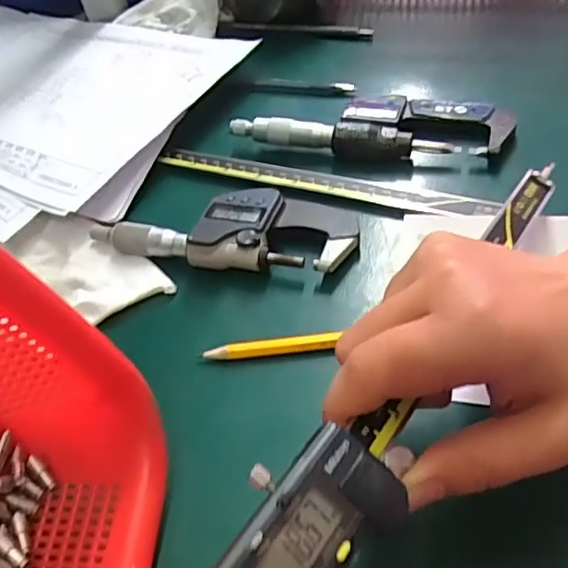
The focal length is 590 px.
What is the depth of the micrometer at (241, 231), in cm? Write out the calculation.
Endpoints: (89, 231), (359, 236)
Real span: about 16.0 cm
Span in the image = sqrt((359 - 89)^2 + (236 - 231)^2) = 270 px
Distance = focal length * real span / span in the image = 590 * 16.0 / 270 = 35.0 cm
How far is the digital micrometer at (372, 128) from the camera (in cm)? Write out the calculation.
Endpoints: (229, 128), (515, 128)
Real span: about 19.6 cm
Span in the image = 515 - 229 = 286 px
Distance = focal length * real span / span in the image = 590 * 19.6 / 286 = 40.4 cm
